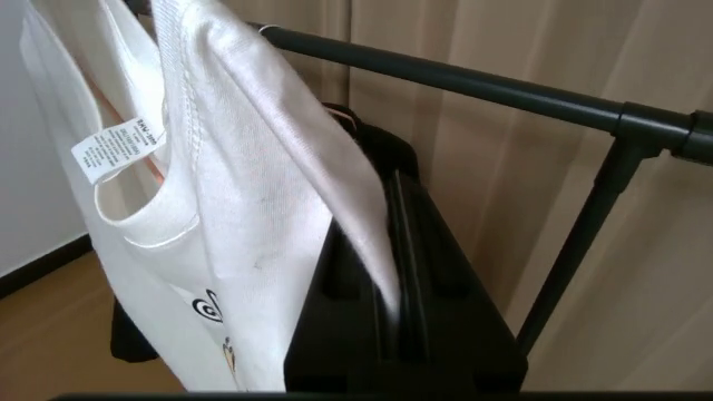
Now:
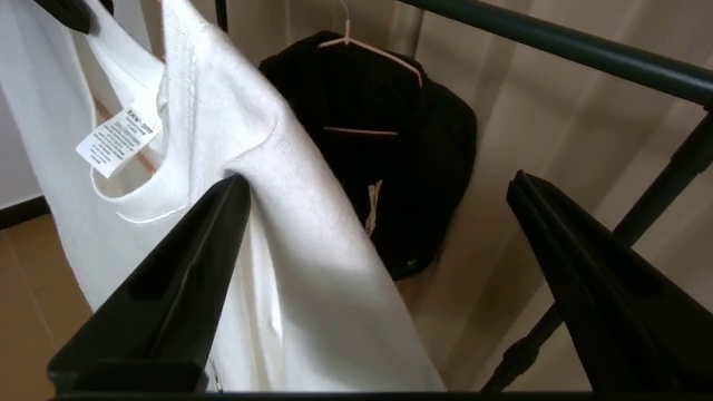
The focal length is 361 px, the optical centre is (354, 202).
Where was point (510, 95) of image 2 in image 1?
[446, 124]
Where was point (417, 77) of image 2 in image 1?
[351, 122]
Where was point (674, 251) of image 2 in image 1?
[621, 251]
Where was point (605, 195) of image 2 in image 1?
[550, 208]
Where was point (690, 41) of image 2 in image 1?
[591, 62]
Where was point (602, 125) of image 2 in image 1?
[533, 143]
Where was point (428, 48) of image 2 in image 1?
[359, 89]
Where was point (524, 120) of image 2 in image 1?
[462, 147]
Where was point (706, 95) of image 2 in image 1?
[609, 122]
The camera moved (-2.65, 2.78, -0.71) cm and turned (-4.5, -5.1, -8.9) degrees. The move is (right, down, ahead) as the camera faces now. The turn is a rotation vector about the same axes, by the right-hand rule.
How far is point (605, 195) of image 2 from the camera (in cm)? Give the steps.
In image 1: (550, 208)
Lens distortion: small
Corrected for the turn = (550, 208) rotated by (4.5, 5.1, 8.9) degrees = (592, 214)
Parallax in y = 214 - 195 = 19 px
Pixels from centre = 214 - 202 = 12 px
Depth = (focal length × move down - pixels from centre × move ahead) / parallax = (361 × 2.78 - 12 × (-0.71)) / 19 = (1003.58 - (-8.52)) / 19 = 1012.1 / 19 = 53.3 cm
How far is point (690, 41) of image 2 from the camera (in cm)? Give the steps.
In image 1: (591, 62)
Lens distortion: small
Corrected for the turn = (591, 62) rotated by (4.5, 5.1, 8.9) degrees = (672, 63)
Parallax in y = 63 - 41 = 22 px
Pixels from centre = 63 - 202 = -139 px
Depth = (focal length × move down - pixels from centre × move ahead) / parallax = (361 × 2.78 - (-139) × (-0.71)) / 22 = (1003.58 - 98.69) / 22 = 904.89 / 22 = 41.1 cm
